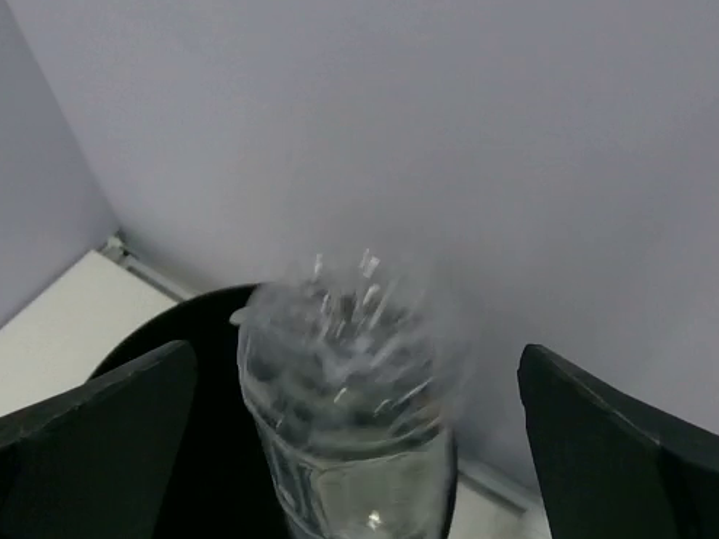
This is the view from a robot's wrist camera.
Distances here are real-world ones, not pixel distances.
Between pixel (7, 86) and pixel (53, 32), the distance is 6.7 cm.
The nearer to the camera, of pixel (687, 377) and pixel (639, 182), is pixel (639, 182).
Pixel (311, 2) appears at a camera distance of 28.3 cm.
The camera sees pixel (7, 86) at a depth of 45.6 cm.
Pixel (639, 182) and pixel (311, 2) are 17.8 cm apart.
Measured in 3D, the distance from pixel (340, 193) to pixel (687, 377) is 23.8 cm.
